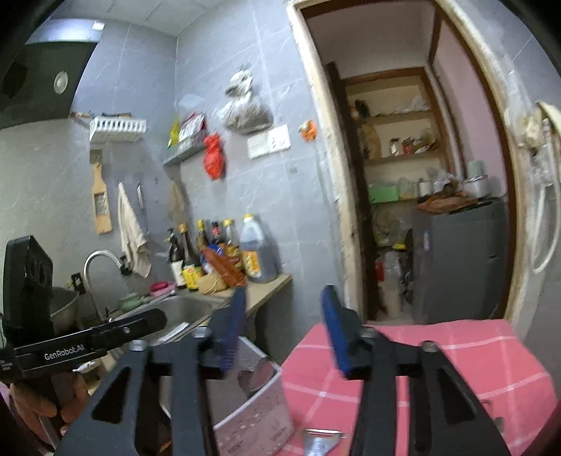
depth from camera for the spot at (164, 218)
91.8cm
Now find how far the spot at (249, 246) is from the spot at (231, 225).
17.8cm
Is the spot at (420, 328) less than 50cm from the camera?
yes
